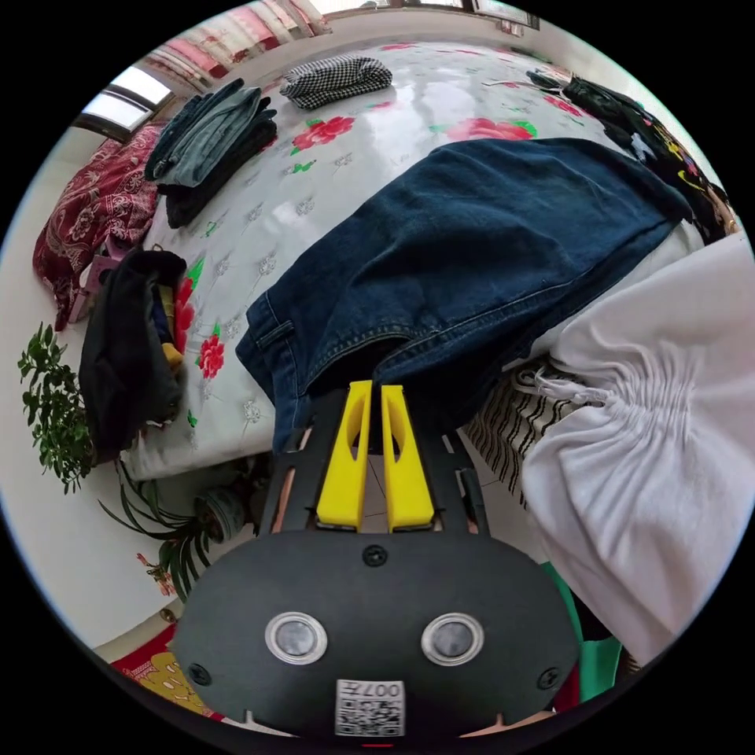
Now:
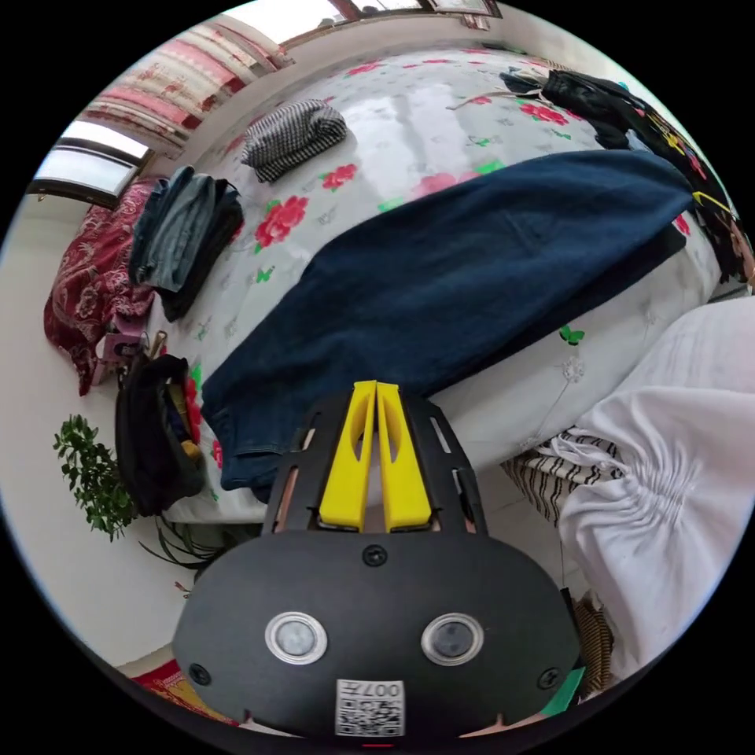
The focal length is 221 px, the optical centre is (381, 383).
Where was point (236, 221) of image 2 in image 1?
[269, 135]
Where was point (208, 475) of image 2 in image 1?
[188, 390]
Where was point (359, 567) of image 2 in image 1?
on the gripper
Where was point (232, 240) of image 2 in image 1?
[262, 150]
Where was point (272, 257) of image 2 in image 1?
[313, 154]
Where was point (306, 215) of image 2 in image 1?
[353, 127]
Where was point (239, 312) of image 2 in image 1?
[267, 198]
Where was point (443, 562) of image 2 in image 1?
on the gripper
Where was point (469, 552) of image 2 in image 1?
on the gripper
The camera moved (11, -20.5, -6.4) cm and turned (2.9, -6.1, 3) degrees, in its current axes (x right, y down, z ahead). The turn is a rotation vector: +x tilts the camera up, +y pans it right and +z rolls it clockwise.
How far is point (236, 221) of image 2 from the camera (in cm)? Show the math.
Same point in image 1: (269, 135)
Lens distortion: too large to triangulate
Estimated depth ≈ 47.2 cm
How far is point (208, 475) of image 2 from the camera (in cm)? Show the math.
Same point in image 1: (188, 390)
Lens distortion: too large to triangulate
Estimated depth ≈ 49.2 cm
